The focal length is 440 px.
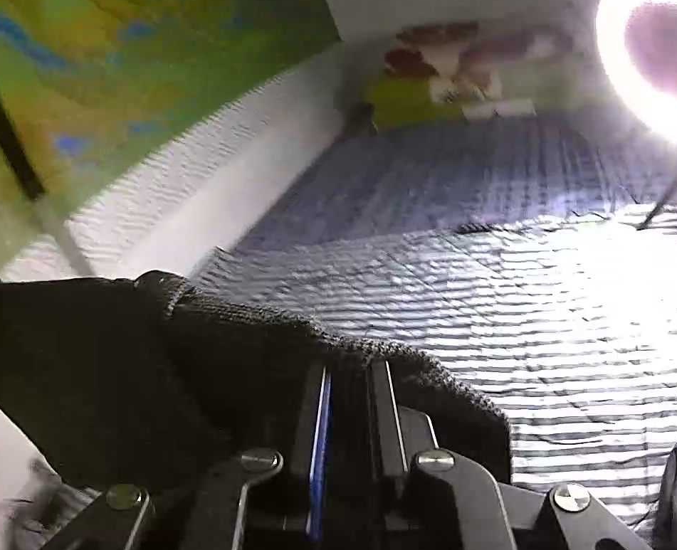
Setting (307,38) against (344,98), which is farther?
(344,98)

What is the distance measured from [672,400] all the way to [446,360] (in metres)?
0.317

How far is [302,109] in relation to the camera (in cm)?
139.6

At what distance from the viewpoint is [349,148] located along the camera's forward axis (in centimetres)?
146.1

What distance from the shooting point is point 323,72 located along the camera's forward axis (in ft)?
4.889

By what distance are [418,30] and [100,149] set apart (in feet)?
3.920

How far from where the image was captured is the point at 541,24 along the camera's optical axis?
1.119 metres

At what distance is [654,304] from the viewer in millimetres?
494

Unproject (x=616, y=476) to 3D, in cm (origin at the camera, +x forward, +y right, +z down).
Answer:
(35.6, 29.1, 21.7)

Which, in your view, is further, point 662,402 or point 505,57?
point 505,57

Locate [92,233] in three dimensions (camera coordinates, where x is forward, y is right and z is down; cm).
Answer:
(76.4, -48.9, -7.7)

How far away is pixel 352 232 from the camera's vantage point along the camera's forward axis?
98.4 cm

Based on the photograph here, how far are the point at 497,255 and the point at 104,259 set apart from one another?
752mm

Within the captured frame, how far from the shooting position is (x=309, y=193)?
1.269 meters

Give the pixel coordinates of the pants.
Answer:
(81,378)

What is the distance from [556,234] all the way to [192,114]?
33.98 inches

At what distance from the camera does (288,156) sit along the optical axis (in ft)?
4.427

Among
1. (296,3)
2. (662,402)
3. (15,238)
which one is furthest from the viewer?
(296,3)
